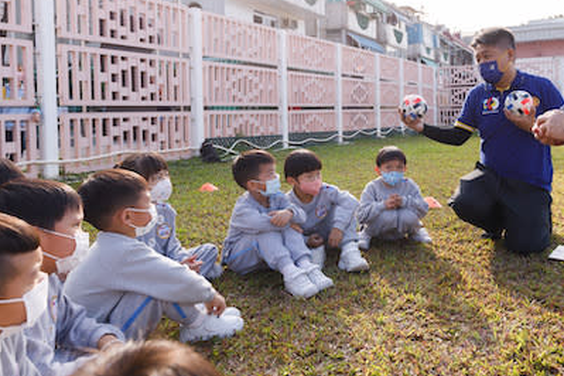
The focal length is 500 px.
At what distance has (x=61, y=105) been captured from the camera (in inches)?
306

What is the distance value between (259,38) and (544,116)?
1031cm

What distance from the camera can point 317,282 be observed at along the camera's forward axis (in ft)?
10.3

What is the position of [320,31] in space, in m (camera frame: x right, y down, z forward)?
(2.20, -8.86, 27.59)

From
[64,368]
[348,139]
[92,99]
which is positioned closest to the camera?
[64,368]

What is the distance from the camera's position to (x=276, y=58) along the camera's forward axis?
12.2 m

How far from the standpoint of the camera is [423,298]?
281cm

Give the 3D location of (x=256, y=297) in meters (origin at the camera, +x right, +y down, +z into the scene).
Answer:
(-0.12, 0.62, 3.15)

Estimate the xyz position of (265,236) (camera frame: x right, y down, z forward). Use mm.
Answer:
(-78, 290, 3312)

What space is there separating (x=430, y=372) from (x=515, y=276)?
4.09ft

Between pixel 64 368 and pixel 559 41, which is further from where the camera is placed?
pixel 559 41

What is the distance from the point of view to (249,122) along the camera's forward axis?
37.3 ft

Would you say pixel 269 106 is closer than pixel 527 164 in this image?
No

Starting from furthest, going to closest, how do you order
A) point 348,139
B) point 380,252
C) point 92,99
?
point 348,139
point 92,99
point 380,252

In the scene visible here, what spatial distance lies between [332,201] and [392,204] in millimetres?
449

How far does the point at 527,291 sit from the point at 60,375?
2.26 m

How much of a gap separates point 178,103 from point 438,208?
6.11 m

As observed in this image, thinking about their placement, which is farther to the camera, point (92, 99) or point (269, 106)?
point (269, 106)

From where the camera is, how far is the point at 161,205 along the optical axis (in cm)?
352

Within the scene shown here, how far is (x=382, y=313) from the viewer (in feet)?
8.91

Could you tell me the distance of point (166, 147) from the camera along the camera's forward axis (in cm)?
951

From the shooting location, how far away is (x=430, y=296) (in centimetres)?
284

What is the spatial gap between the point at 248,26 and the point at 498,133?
8733mm
